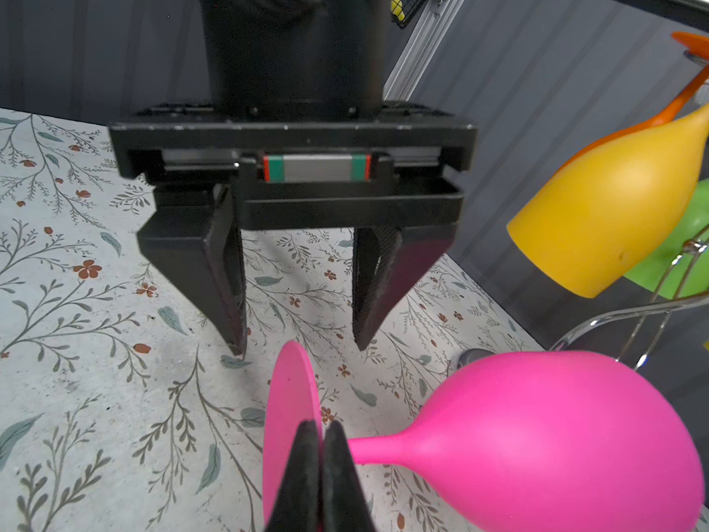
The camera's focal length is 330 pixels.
Camera-wise, the spot at (274, 304) or the spot at (208, 237), which is closer?
[a] the spot at (208, 237)
[b] the spot at (274, 304)
Answer: a
how far between the spot at (89, 78) and the spot at (654, 214)
[a] 16.3 cm
[b] 8.6 cm
[c] 30.8 cm
[d] 58.3 cm
Answer: d
quick check: the spot at (661, 307) or the spot at (224, 155) closer to cam?
[a] the spot at (661, 307)
[b] the spot at (224, 155)
Answer: b
depth of the spot at (89, 78) relative to the spot at (349, 10), how much more
[a] 55.9 cm
[b] 16.4 cm
[c] 30.2 cm
[d] 8.9 cm
Answer: c
What's the depth to the spot at (654, 214)?
[a] 10.4 cm
[b] 22.7 cm
[c] 49.2 cm
[d] 106.9 cm
Answer: b
Tell me how far it is between the spot at (349, 10) and the spot at (224, 155).
[a] 4.6 cm
[b] 2.8 cm
Answer: a
How far do you reckon the spot at (274, 304) is from the spot at (208, 237)?
[a] 52.3 cm
[b] 24.2 cm
[c] 112.7 cm
[d] 11.2 cm
Answer: b
